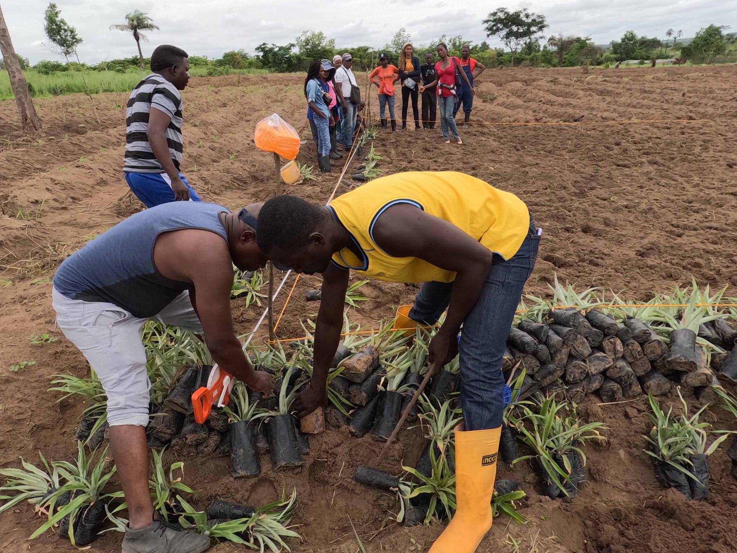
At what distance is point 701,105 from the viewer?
36.7 feet

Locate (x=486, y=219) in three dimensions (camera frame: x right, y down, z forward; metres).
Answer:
(0.50, -0.24, 1.96)

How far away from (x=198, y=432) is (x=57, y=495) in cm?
67

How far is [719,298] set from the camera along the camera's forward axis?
10.8 feet

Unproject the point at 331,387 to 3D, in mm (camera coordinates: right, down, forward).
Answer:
(-209, 622, 2579)

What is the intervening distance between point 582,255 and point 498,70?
22.5m

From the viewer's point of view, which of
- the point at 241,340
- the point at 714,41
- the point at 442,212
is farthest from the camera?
the point at 714,41

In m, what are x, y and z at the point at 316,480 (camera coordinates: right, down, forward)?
(-0.27, 1.05, 2.37)

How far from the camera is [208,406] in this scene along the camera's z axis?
218cm

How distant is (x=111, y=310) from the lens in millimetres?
2052

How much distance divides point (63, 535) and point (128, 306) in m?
1.09

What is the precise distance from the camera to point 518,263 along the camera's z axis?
6.57ft

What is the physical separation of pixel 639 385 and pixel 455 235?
186cm

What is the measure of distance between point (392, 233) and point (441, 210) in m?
0.30

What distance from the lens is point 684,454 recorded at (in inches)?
91.4

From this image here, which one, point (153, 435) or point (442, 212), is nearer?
point (442, 212)

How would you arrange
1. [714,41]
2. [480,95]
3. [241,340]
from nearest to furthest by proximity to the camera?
[241,340], [480,95], [714,41]

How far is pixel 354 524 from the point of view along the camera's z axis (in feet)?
7.13

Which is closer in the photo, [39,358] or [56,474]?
[56,474]

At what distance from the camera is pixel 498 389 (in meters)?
2.03

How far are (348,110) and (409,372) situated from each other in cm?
746

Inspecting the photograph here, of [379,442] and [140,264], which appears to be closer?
[140,264]

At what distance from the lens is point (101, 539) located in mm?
2113
